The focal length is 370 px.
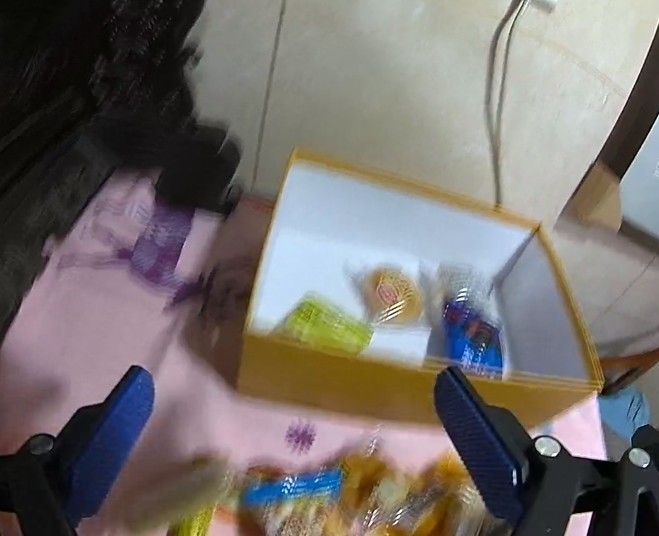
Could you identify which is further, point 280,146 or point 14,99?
point 280,146

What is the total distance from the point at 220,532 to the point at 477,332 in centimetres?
31.7

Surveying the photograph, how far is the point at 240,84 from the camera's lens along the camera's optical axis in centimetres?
40.7

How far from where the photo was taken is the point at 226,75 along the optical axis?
399 millimetres

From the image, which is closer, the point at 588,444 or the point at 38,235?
the point at 38,235

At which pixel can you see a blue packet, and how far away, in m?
(471, 340), 0.371 m

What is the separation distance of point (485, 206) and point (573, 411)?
293 mm

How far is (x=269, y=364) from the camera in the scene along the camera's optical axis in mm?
249

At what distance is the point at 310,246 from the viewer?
453 millimetres

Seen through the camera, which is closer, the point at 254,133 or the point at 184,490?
the point at 184,490

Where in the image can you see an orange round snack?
[392, 293]

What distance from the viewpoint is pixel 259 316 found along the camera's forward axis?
1.206 feet

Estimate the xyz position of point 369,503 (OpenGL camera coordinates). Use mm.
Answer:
(35, -176, -238)

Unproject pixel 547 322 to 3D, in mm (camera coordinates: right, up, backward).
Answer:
(252, -61, -370)

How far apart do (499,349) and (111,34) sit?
0.54 meters

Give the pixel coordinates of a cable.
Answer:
(491,91)

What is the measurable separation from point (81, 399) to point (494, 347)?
0.42 meters

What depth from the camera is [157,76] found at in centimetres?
32.1

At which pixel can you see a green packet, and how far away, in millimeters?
(328, 325), 370 millimeters

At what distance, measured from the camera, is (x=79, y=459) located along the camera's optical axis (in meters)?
0.06

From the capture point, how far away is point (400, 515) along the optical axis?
0.24 meters
